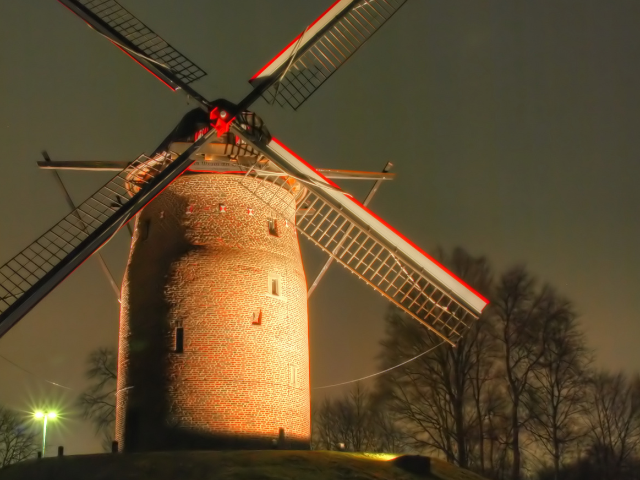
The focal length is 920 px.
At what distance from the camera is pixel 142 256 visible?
81.4ft

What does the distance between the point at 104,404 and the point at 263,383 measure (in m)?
26.1

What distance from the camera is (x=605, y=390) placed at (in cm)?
4707

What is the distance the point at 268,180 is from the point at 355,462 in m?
8.18

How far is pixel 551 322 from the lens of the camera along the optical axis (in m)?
39.3

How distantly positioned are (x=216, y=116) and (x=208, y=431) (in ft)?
26.2

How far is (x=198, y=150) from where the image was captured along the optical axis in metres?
23.9

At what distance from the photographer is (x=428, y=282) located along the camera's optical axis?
25206mm

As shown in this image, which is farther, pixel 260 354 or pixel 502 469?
pixel 502 469

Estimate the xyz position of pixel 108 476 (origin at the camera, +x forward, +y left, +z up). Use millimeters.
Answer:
(19626, 4515, -5060)

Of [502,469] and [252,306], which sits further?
[502,469]

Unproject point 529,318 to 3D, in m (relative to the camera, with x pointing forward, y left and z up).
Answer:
(39.11, -8.78, -3.32)

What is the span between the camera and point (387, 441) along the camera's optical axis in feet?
186

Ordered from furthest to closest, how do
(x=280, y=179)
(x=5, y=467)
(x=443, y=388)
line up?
(x=443, y=388), (x=280, y=179), (x=5, y=467)

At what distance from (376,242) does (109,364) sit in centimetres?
2720

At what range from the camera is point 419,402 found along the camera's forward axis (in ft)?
127

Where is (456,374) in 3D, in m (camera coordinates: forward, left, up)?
(38.13, -5.59, -5.50)

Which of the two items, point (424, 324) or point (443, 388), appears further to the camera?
point (443, 388)

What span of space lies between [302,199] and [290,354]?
448 centimetres

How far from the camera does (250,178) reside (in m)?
24.9

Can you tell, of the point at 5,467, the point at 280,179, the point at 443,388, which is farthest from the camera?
the point at 443,388

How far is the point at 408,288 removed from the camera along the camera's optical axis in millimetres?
25677

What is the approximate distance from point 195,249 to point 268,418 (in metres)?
4.71
